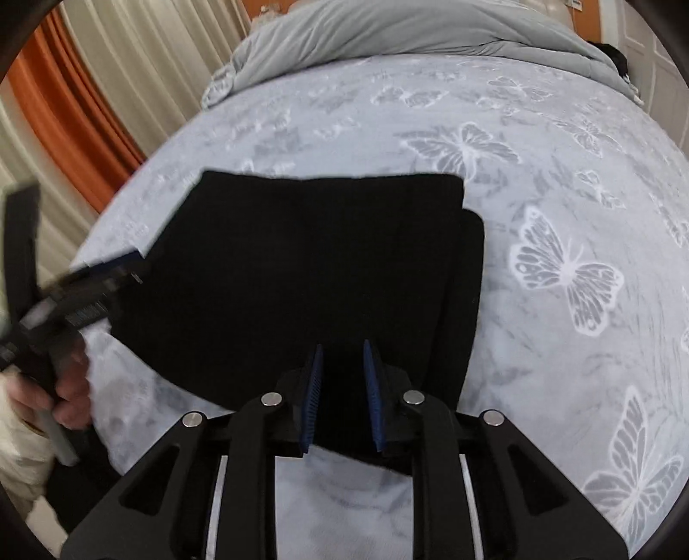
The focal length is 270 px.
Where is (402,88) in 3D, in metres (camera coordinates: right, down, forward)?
(0.111, -0.369, 0.405)

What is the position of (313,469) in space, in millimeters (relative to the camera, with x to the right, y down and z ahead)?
(-16, 99, 113)

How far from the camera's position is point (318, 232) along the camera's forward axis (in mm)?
189

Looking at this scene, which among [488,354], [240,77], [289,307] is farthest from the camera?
[240,77]

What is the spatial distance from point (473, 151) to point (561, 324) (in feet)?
0.619

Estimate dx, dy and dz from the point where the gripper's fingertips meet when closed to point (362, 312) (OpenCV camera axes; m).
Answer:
(0.009, -0.019, 0.020)

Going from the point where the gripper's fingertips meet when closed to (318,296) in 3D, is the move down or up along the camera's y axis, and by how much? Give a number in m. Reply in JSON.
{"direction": "up", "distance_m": 0.027}

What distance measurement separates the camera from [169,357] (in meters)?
0.170

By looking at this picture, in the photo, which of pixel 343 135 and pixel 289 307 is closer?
pixel 289 307

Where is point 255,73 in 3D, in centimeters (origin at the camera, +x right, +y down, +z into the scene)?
(-32.2, -75.0, 70.4)

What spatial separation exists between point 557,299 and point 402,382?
12.0 cm

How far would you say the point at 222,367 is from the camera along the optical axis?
155 mm

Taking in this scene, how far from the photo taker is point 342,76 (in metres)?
0.541

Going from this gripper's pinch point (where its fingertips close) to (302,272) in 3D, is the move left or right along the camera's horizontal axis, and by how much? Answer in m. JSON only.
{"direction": "left", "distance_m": 0.029}

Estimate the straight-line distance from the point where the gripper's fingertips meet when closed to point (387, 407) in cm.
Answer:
5.5

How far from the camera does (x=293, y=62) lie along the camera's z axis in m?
0.677

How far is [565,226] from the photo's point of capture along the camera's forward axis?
0.150 m

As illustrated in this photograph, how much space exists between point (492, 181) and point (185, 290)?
277mm

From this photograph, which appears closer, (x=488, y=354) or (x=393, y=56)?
(x=488, y=354)

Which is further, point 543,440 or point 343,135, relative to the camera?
point 343,135

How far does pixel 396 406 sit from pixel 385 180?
0.552ft

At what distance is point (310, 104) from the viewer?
44.8 centimetres

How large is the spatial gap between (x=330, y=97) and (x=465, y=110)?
0.276 metres

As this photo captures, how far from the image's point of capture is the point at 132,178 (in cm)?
60.0

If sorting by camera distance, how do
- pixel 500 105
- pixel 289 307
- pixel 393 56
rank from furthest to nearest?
pixel 393 56, pixel 500 105, pixel 289 307

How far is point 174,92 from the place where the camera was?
1116 mm

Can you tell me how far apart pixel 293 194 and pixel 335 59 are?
82.9 centimetres
